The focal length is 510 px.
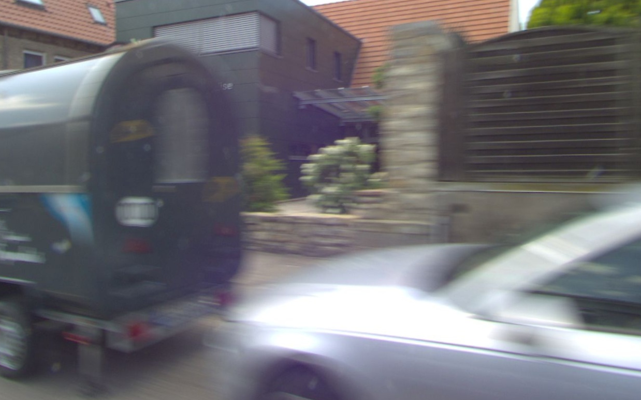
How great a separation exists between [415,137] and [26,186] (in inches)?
181

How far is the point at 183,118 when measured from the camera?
12.6ft

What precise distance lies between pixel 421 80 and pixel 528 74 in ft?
4.22

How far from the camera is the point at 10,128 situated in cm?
360

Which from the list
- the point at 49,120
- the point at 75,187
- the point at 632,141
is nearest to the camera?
the point at 75,187

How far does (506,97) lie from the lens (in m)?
6.16

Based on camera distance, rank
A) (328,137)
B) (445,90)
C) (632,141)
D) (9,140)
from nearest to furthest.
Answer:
(9,140)
(632,141)
(445,90)
(328,137)

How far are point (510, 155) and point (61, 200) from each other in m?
4.98

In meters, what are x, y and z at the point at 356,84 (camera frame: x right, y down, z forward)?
(1.71, -5.29, 23.88)

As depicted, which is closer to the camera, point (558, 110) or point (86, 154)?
point (86, 154)

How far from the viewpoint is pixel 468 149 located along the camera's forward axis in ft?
21.0

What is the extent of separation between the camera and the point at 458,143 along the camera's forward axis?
255 inches

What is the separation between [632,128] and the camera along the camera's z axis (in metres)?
5.65

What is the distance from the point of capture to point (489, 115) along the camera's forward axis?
6.27m

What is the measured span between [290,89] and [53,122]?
1552 centimetres

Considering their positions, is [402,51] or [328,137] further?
[328,137]

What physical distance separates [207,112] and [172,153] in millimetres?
475

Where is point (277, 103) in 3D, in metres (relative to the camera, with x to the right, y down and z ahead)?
(-1.50, -3.27, 17.64)

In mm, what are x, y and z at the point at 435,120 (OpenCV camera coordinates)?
(1488, -997, 6578)

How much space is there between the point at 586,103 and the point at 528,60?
2.68ft

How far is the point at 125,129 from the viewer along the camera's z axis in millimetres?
3366

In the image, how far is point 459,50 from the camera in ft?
24.0

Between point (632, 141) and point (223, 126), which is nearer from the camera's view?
point (223, 126)
